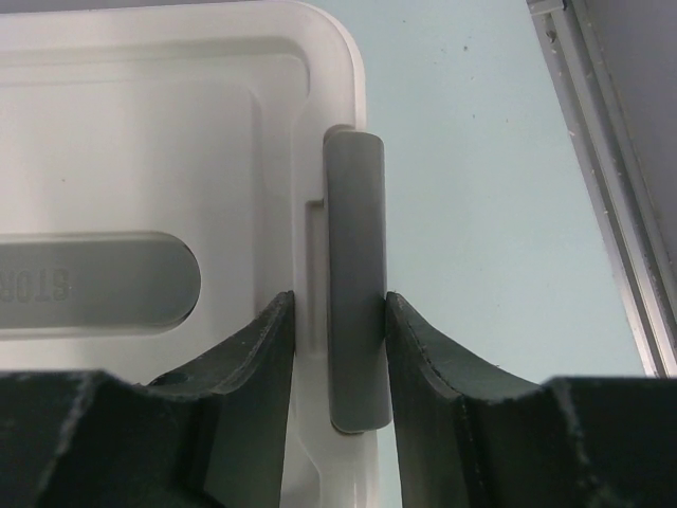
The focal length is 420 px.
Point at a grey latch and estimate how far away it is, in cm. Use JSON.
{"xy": [353, 153], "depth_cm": 15.2}
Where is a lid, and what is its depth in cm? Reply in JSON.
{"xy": [163, 129], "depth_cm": 16.0}
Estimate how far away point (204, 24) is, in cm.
16.0
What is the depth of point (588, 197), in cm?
30.2
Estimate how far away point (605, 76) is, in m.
0.31
